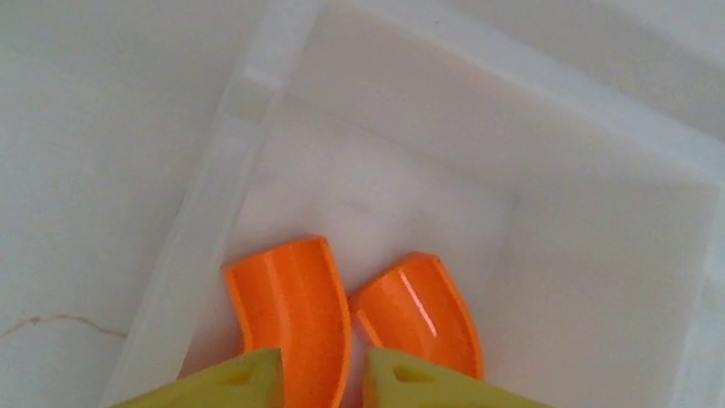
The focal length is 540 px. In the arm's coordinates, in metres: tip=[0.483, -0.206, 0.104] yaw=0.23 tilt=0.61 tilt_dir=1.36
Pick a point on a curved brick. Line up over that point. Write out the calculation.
Curved brick: at (286, 307)
Going straight down, the gripper lands at: (261, 321)
Error right in the picture ~ 0.007 m
Error up in the picture ~ 0.004 m
Picture right, in the arm's axes = (cos(yaw), sin(yaw)) = (cos(0.23), sin(0.23)) = (0.974, 0.228)
Picture up, in the arm's axes = (-sin(yaw), cos(yaw)) = (-0.228, 0.974)
Move = error right * picture right + error up * picture up = 0.007 * (0.974, 0.228) + 0.004 * (-0.228, 0.974) = (0.006, 0.005) m
Target = tip + move = (0.483, -0.206) + (0.006, 0.005) = (0.489, -0.201) m
Length of the move = sqrt(0.006**2 + 0.005**2) = 0.008 m
Lined up before moving (within 0.02 m)? 0.008 < 0.02, so yes
